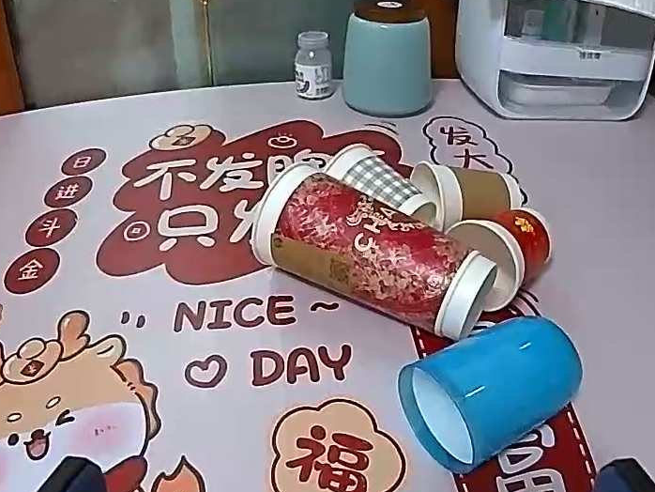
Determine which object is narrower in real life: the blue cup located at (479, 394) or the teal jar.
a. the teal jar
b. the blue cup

b

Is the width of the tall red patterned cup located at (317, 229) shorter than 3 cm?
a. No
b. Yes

a

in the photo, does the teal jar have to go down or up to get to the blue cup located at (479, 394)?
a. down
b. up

a

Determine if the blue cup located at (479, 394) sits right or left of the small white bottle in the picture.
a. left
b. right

b

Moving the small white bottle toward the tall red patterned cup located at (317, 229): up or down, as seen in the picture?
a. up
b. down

b

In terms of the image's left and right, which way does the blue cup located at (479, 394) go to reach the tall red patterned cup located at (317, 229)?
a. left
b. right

a

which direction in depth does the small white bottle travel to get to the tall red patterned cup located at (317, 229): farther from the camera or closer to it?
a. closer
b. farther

a

